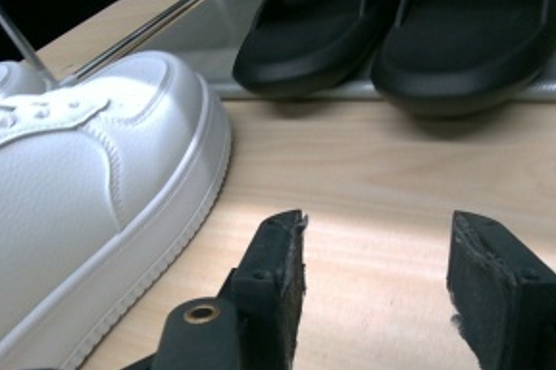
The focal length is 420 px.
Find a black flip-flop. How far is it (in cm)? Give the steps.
Position in the image: (474, 37)
Opposite edges: (379, 50), (555, 50)
Size in pixels = 555 − 379 = 176 px
True size ≈ 8.7 cm
Distance = focal length × true size ÷ size in pixels = 420 × 8.7 ÷ 176 = 20.8 cm
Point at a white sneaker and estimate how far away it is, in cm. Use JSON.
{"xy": [77, 170], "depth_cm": 16.7}
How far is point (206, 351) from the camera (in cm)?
6.1
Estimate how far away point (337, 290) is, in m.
0.171
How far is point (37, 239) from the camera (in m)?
0.150
